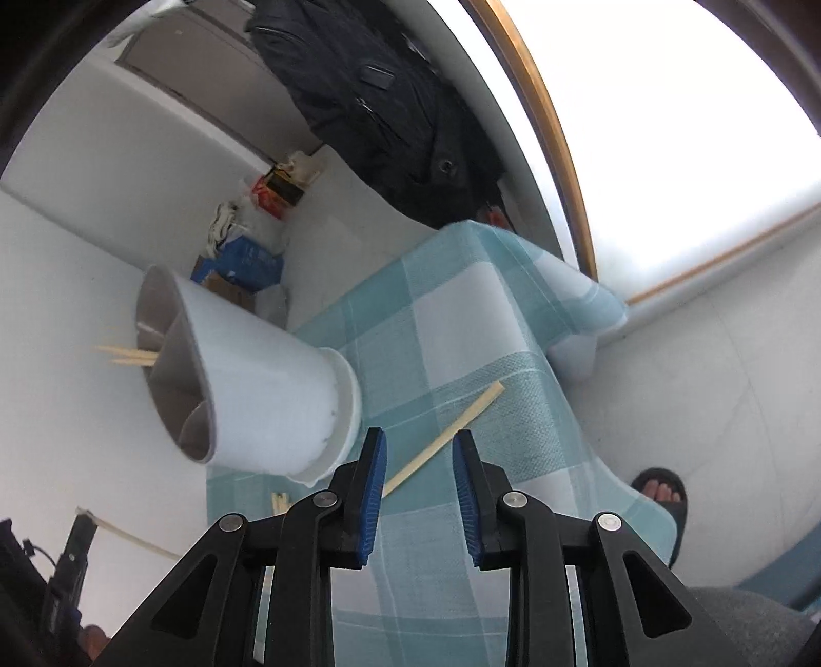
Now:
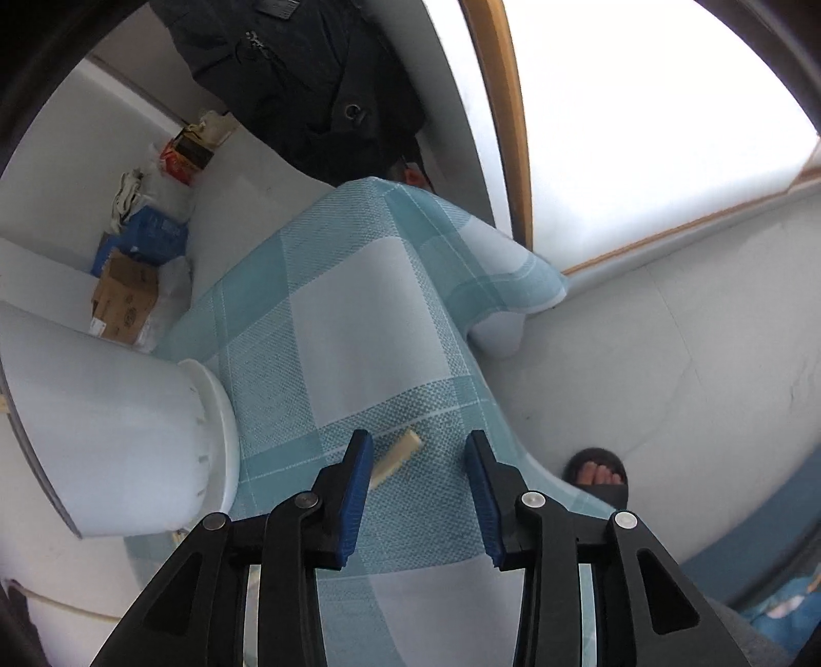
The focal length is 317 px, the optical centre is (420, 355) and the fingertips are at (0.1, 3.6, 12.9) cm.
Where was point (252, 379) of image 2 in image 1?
[377, 361]
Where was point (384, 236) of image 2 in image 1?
[479, 261]
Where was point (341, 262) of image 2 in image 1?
[450, 280]
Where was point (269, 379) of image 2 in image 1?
[392, 360]
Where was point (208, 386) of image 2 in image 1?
[341, 365]
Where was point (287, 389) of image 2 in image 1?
[407, 365]
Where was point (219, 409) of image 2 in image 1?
[348, 381]
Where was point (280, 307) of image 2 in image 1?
[404, 311]
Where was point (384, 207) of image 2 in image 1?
[478, 242]
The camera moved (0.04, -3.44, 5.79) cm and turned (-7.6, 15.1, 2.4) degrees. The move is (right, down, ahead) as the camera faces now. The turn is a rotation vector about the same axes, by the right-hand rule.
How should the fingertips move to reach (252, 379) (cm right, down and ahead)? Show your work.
Match in image 1: (377, 361)
Lens distortion: noticeable, but triangulation still works here
Without the rotation = (377, 361) rotated by (7.6, -15.1, -2.4) degrees = (285, 321)
Parallax in y = 321 - 379 = -58 px
Pixels from centre = 321 - 355 = -34 px
Depth = (focal length * move down - pixels from centre * move ahead) / parallax = (317 * (-3.44) - (-34) * 5.79) / (-58) = (-1090.48 - (-196.86)) / (-58) = -893.62 / (-58) = 15.4 cm
Right of the camera ~ -9.1 cm
Down from the camera ~ 1.3 cm
Offset = (right, down, depth) - fingertips = (-9.1, 1.3, 15.4) - (0.1, 3.6, 12.9) = (-9.2, -2.3, 2.5) cm
Is that point where the fingertips would close? no
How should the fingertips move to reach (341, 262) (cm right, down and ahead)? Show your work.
Match in image 1: (450, 280)
Lens distortion: small
Without the rotation = (450, 280) rotated by (7.6, -15.1, -2.4) degrees = (361, 233)
Parallax in y = 233 - 262 = -29 px
Pixels from centre = 233 - 355 = -122 px
Depth = (focal length * move down - pixels from centre * move ahead) / parallax = (317 * (-3.44) - (-122) * 5.79) / (-29) = (-1090.48 - (-706.38)) / (-29) = -384.1 / (-29) = 13.2 cm
Right of the camera ~ -3.5 cm
Down from the camera ~ -4.1 cm
Offset = (right, down, depth) - fingertips = (-3.5, -4.1, 13.2) - (0.1, 3.6, 12.9) = (-3.6, -7.7, 0.3) cm
Is that point where the fingertips would close? no
